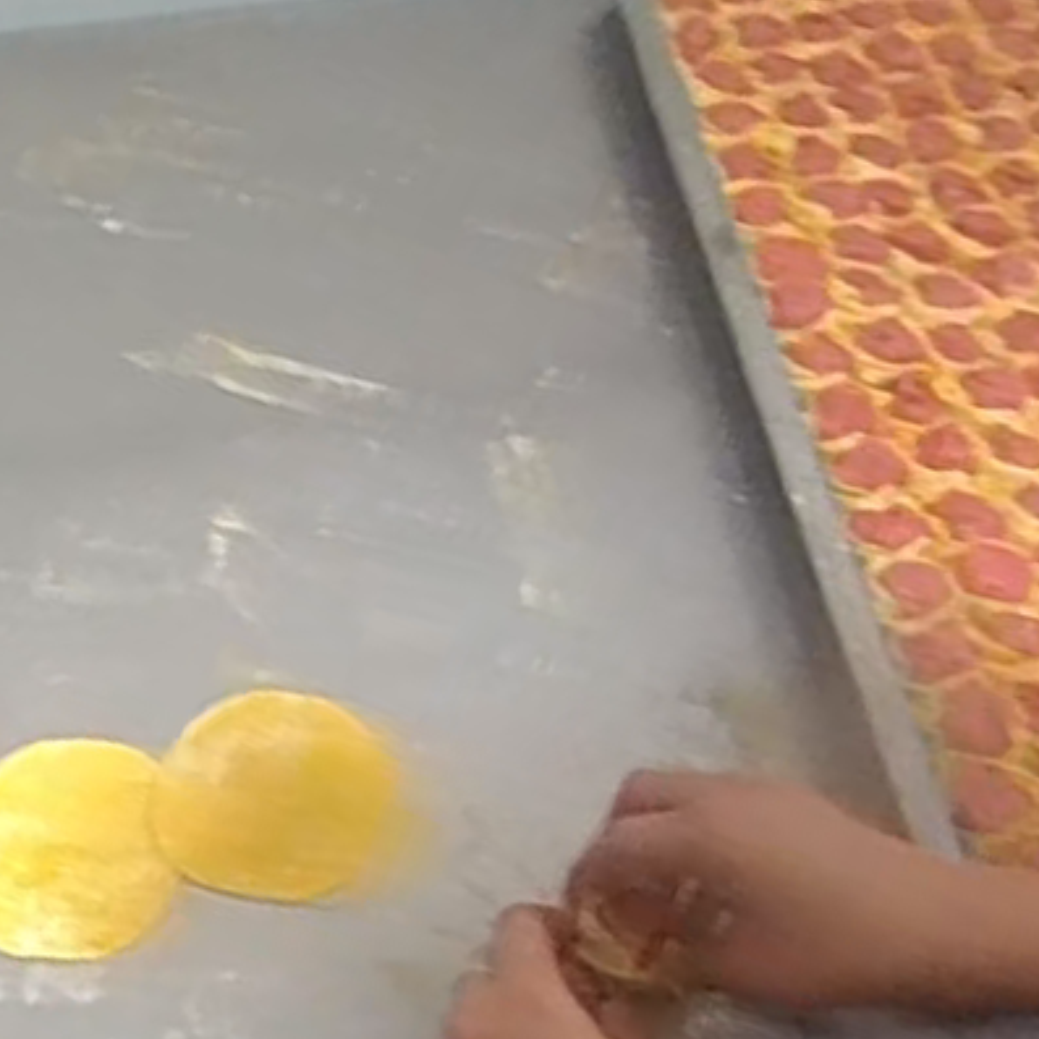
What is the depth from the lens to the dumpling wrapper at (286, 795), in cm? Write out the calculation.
Opposite edges: (153, 816), (421, 817)
Physical span across the view ≈ 10.1 cm
Span in the image = √((421 - 153)² + (817 - 816)²) = 268 px
Focal length ≈ 1650 px
Distance from the camera = focal length · physical span / span in the image = 1650 · 10.1 / 268 = 62.2 cm
